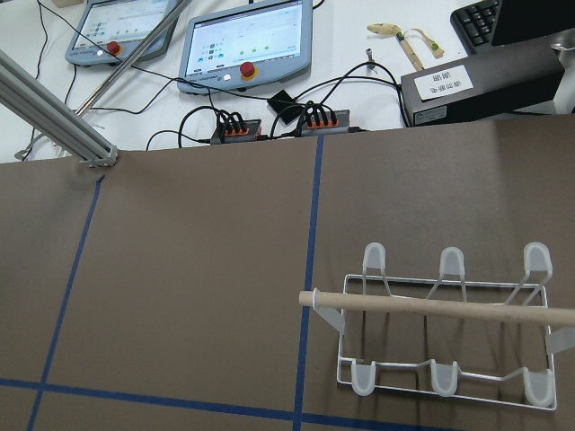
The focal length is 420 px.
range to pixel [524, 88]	637 mm.
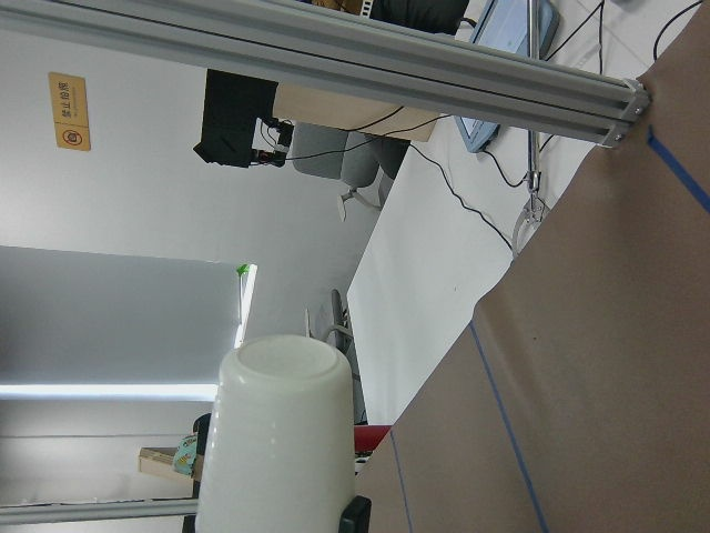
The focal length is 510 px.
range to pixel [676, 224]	492 mm.
